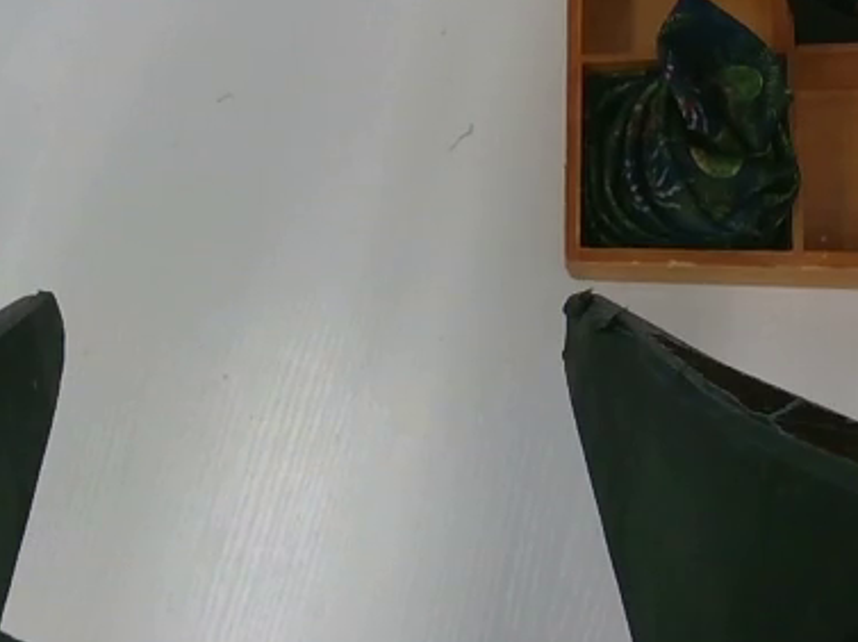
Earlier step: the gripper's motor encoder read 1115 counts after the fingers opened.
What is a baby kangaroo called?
A joey
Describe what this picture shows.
A pale, white-grey surface is seen from above between two dark gripper fingers, with a wooden compartment tray holding a dark, shiny, crumpled item at the top right.
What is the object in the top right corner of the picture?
It is a wooden tray divided into compartments, with a dark, shiny, crumpled item in one of them.
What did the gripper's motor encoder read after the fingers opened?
1115 counts
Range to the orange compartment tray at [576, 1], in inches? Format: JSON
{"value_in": 15}
